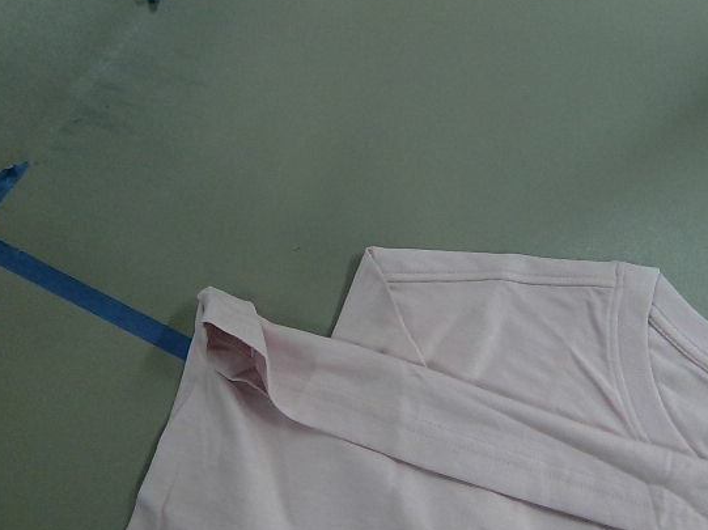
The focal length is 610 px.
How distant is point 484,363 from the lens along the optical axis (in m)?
0.29

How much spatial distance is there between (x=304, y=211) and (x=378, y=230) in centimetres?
3.8

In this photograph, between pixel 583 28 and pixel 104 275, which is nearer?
pixel 104 275

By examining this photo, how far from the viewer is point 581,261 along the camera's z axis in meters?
0.31

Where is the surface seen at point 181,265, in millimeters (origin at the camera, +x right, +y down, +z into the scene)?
(-80, 0, 285)

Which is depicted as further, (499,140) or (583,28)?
(583,28)

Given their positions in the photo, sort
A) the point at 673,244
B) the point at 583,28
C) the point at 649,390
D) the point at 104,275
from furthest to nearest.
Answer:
the point at 583,28 > the point at 673,244 > the point at 649,390 > the point at 104,275

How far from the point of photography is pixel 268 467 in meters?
0.26

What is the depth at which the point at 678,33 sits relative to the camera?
14.49 inches

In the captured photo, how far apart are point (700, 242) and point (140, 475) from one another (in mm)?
304

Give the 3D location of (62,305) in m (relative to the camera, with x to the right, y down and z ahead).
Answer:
(-0.130, 0.018, 0.273)

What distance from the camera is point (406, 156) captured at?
0.32 m

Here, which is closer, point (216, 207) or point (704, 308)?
point (216, 207)

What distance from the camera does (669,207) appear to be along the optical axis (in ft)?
1.09

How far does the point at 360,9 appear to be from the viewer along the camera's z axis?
1.113 ft

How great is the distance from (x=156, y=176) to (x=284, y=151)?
0.06 meters

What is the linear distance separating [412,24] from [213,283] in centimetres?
18.4

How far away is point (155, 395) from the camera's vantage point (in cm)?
26.8

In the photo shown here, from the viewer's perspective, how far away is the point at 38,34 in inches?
12.10

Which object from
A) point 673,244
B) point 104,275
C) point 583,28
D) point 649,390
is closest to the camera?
point 104,275

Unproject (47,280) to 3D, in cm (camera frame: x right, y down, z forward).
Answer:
(-13.7, 0.7, 27.5)

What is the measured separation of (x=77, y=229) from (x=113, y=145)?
1.77 inches

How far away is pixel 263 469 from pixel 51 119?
7.64 inches
